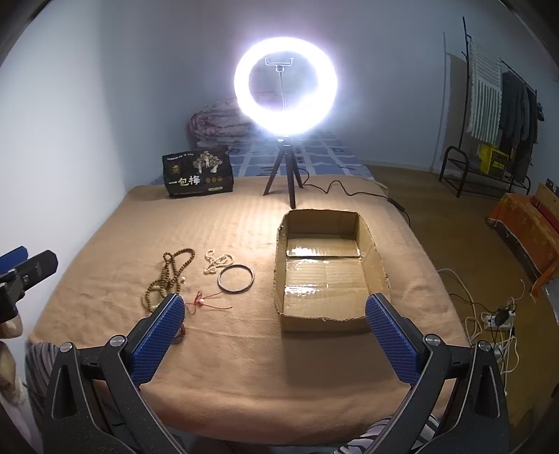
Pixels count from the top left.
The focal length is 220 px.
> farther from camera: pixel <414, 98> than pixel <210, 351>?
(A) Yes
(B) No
A
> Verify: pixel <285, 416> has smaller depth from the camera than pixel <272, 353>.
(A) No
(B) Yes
B
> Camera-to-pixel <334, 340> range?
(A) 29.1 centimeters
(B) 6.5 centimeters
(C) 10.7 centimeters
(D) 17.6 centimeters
A
